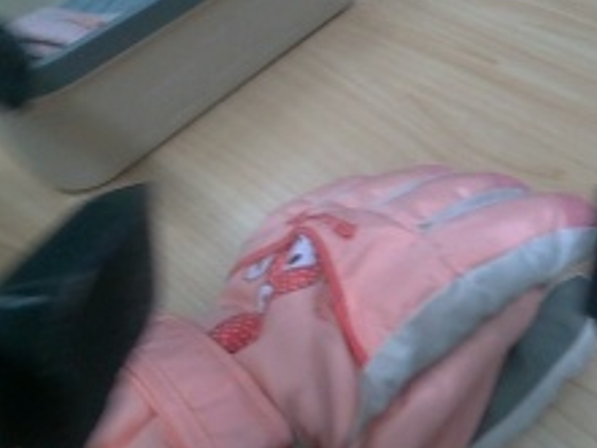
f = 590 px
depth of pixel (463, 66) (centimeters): 35.7
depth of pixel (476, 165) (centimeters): 30.8
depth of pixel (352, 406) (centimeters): 14.9
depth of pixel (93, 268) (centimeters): 6.9
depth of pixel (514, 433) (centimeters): 21.4
